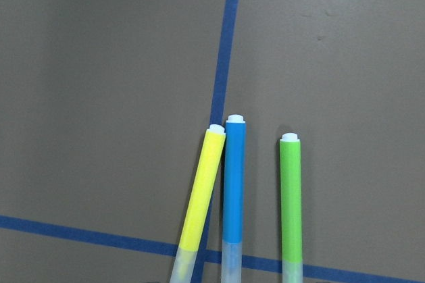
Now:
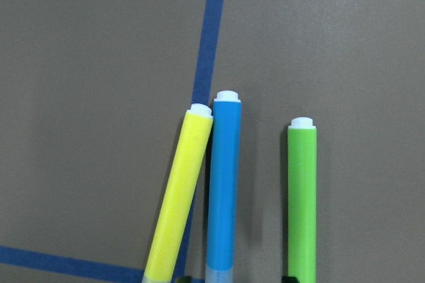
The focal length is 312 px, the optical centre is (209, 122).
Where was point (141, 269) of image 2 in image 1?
[175, 244]
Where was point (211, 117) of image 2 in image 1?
[224, 134]
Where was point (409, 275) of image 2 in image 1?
[371, 247]
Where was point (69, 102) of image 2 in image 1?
[121, 124]
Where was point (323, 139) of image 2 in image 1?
[306, 148]
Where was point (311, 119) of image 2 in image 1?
[296, 135]
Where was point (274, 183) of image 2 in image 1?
[270, 180]
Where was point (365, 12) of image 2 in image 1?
[335, 55]
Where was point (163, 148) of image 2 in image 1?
[189, 156]
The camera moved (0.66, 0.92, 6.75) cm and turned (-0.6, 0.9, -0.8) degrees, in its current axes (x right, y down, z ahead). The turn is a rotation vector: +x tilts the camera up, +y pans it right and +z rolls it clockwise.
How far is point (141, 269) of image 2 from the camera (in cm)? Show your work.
Same point in image 1: (175, 244)
Lens distortion: small
Without the rotation = (175, 244) rotated by (0.6, -0.9, 0.8) degrees = (169, 240)
Disparity in y = 240 - 269 = -29 px
Pixels from centre = 240 - 122 = 118 px
Depth = (focal length * move down - pixels from centre * move ahead) / disparity = (312 * 0.92 - 118 * 6.75) / (-29) = (287.04 - 796.5) / (-29) = -509.46 / (-29) = 17.6 cm
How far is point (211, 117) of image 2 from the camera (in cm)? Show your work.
Same point in image 1: (224, 134)
Lens distortion: small
Without the rotation = (224, 134) rotated by (0.6, -0.9, 0.8) degrees = (219, 131)
Disparity in y = 131 - 117 = 14 px
Pixels from centre = 131 - 122 = 9 px
Depth = (focal length * move down - pixels from centre * move ahead) / disparity = (312 * 0.92 - 9 * 6.75) / 14 = (287.04 - 60.75) / 14 = 226.29 / 14 = 16.2 cm
